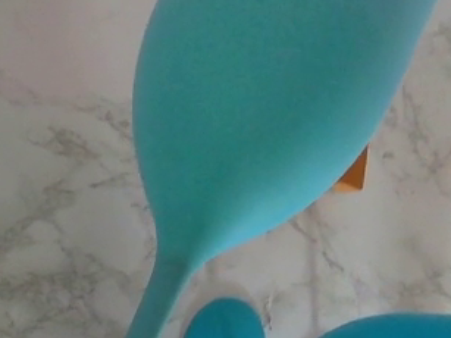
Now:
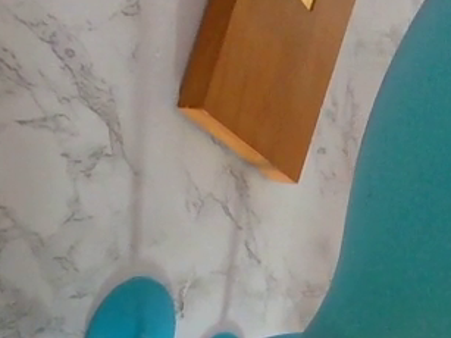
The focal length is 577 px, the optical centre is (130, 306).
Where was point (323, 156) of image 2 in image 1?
[391, 159]
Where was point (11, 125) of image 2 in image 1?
[85, 189]
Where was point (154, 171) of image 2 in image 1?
hidden
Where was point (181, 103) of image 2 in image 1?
hidden
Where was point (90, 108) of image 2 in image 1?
hidden
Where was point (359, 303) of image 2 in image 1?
moved
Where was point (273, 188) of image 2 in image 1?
[342, 199]
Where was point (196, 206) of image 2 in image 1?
hidden
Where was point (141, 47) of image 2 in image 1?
hidden
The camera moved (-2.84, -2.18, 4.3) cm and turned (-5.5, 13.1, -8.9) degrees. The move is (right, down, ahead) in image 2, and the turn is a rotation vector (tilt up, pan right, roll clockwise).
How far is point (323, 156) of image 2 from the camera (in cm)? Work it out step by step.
In image 1: (391, 159)
Lens distortion: small
Without the rotation = (391, 159) rotated by (5.5, -13.1, 8.9) degrees = (272, 143)
Parallax in x = 272 - 323 = -51 px
Pixels from centre = 272 - 130 = 142 px
Depth = (focal length × move right - pixels from centre × move ahead) / parallax = (577 × (-2.84) - 142 × 4.3) / (-51) = (-1638.68 - 610.6) / (-51) = -2249.28 / (-51) = 44.1 cm
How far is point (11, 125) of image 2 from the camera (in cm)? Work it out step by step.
In image 1: (85, 189)
Lens distortion: small
Without the rotation = (85, 189) rotated by (5.5, -13.1, 8.9) degrees = (-30, 107)
Parallax in x = -30 - 11 = -41 px
Pixels from centre = -30 - 130 = -160 px
Depth = (focal length × move right - pixels from centre × move ahead) / parallax = (577 × (-2.84) - (-160) × 4.3) / (-41) = (-1638.68 - (-688)) / (-41) = -950.68 / (-41) = 23.2 cm
